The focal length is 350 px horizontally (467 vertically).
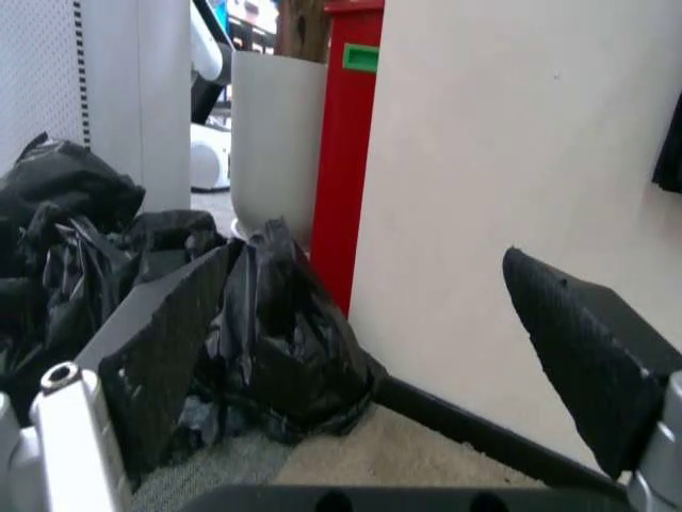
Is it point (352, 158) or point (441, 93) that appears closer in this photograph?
point (441, 93)

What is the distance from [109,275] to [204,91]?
5.153ft

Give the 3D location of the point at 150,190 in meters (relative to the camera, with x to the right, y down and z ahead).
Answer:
(-0.503, -0.135, 0.915)

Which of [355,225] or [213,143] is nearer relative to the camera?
[355,225]

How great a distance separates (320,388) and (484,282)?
306mm

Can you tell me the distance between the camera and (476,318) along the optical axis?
1.968 feet

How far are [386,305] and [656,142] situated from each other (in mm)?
434

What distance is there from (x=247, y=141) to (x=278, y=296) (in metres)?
0.514

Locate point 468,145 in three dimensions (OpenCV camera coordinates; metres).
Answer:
(0.209, -0.137, 0.562)

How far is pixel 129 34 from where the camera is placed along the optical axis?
2.622ft

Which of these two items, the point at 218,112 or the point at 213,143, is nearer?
the point at 213,143

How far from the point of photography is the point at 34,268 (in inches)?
19.30

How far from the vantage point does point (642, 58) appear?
0.457 metres

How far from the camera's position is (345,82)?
771mm

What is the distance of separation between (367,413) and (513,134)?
445mm

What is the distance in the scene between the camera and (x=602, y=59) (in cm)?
47.3

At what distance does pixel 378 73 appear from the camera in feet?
1.979

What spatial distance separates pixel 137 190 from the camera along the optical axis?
2.597ft

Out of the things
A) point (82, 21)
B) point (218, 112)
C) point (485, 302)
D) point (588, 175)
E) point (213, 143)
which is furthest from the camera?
point (218, 112)

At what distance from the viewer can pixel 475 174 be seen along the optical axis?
22.24 inches

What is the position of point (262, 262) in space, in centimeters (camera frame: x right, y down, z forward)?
(-13.2, 0.6, 59.2)

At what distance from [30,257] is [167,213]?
0.379 meters

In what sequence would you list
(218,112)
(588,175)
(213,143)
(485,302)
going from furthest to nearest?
(218,112) → (213,143) → (485,302) → (588,175)
